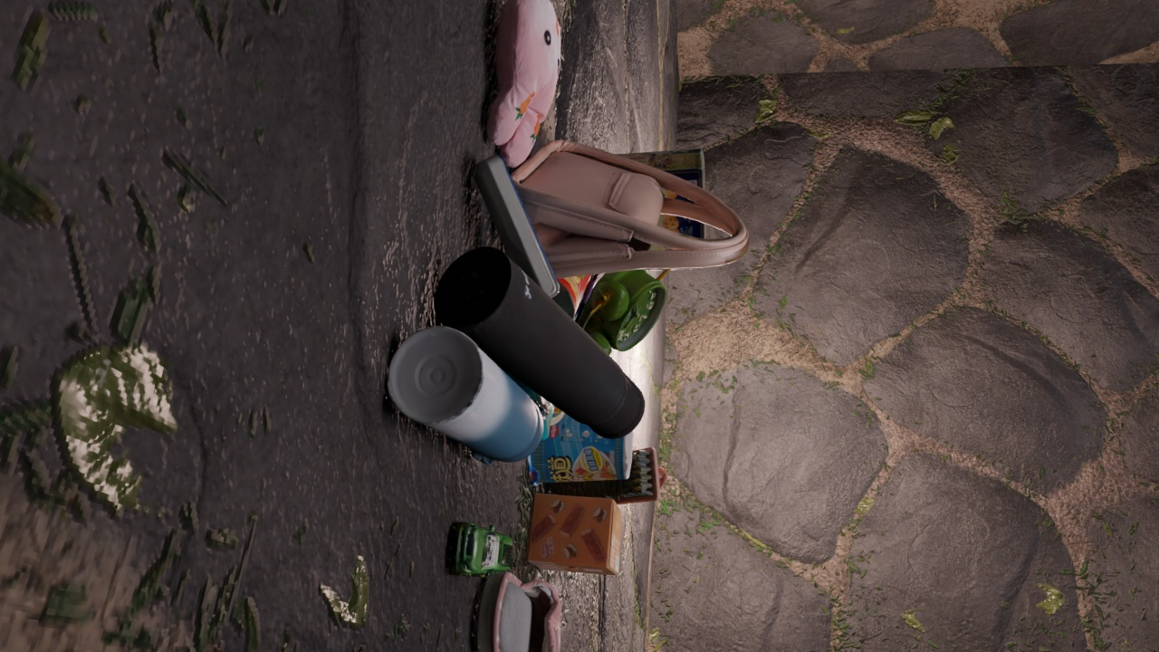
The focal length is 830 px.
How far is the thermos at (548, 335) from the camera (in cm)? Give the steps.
Edge pixels: (445, 270), (644, 413)
Physical span parallel to the image plane ~ 20.4 cm
Span in pixels = sqrt((644 - 445)**2 + (413 - 270)**2) = 245 px
Distance = focal length * physical span / span in pixels = 830 * 20.4 / 245 = 69.1 cm
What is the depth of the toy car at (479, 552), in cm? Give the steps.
Edge pixels: (455, 549), (513, 549)
Physical span parallel to the image plane ~ 4.9 cm
Span in pixels = 513 - 455 = 58 px
Distance = focal length * physical span / span in pixels = 830 * 4.9 / 58 = 70.1 cm
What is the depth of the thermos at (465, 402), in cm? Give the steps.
Edge pixels: (393, 354), (542, 433)
Physical span parallel to the image plane ~ 12.7 cm
Span in pixels = sqrt((542 - 393)**2 + (433 - 354)**2) = 169 px
Distance = focal length * physical span / span in pixels = 830 * 12.7 / 169 = 62.4 cm
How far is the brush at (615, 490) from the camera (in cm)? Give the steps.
Edge pixels: (544, 492), (659, 464)
Physical span parallel to the image plane ~ 14.6 cm
Span in pixels = sqrt((659 - 544)**2 + (492 - 464)**2) = 118 px
Distance = focal length * physical span / span in pixels = 830 * 14.6 / 118 = 102.7 cm
